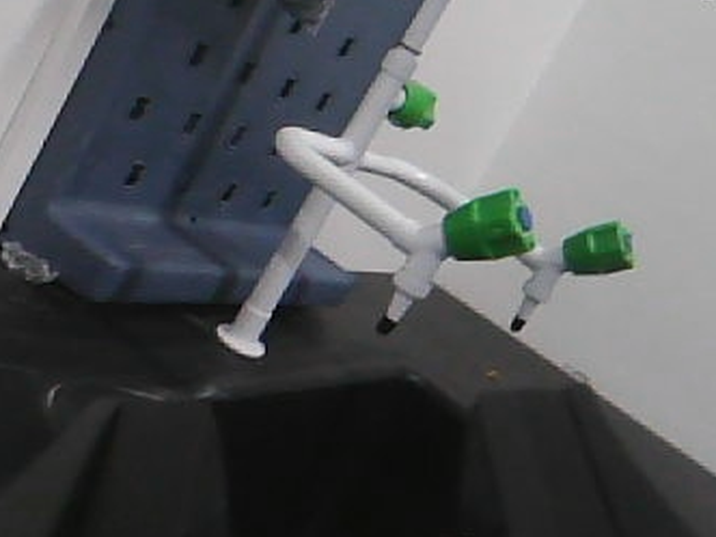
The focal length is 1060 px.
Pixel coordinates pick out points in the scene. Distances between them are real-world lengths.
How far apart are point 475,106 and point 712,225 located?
0.34 m

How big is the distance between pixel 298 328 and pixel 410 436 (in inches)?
6.26

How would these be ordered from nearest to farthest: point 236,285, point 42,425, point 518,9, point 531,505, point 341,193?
point 531,505
point 42,425
point 341,193
point 236,285
point 518,9

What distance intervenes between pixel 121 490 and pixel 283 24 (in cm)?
82.1

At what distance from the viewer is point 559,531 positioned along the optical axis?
0.313 feet

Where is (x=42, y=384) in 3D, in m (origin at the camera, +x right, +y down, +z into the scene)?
(-0.192, 0.070, 0.647)

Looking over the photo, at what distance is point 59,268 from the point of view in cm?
76.1

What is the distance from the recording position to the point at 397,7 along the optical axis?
101.7 cm

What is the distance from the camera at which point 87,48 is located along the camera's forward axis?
0.75 m

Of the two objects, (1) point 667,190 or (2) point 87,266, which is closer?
(2) point 87,266

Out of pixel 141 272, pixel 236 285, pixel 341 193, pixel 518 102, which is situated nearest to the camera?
pixel 341 193

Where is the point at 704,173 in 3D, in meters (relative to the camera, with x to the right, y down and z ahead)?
(0.439, -0.121, 1.354)

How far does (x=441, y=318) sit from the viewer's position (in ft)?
4.41

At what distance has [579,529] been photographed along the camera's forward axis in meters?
0.10

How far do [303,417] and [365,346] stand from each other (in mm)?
181

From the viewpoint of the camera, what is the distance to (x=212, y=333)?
870 millimetres

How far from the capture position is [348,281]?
1.07 meters

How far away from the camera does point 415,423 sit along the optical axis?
1.05m

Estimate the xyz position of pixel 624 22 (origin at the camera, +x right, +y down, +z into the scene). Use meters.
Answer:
(0.353, -0.328, 1.398)

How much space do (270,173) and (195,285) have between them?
197mm

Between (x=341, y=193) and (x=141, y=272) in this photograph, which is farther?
(x=141, y=272)

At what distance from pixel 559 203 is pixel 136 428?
1371 mm
